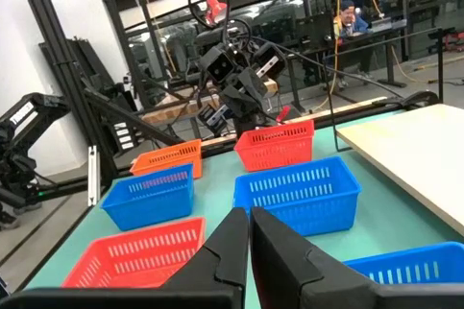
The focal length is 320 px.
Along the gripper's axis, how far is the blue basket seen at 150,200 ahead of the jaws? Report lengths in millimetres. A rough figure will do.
341
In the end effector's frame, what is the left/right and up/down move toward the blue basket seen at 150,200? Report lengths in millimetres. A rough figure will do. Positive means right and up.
(-123, -158)
